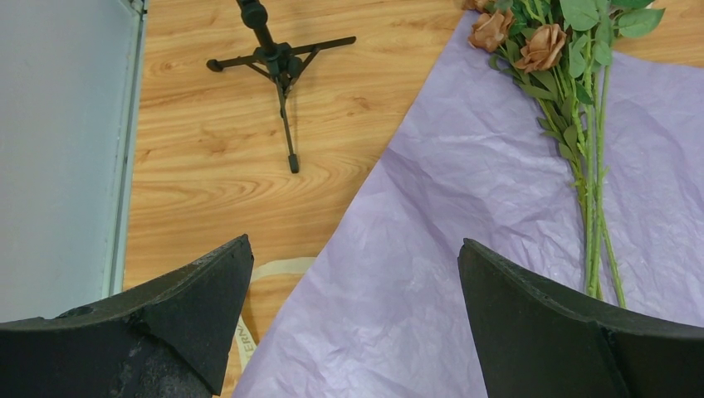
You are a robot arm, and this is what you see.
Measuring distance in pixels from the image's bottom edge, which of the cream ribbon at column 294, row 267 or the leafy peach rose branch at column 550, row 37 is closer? The cream ribbon
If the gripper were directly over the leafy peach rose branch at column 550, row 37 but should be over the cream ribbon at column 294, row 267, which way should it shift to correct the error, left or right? Left
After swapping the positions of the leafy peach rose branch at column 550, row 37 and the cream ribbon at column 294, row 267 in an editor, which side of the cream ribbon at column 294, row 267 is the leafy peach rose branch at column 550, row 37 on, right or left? Left
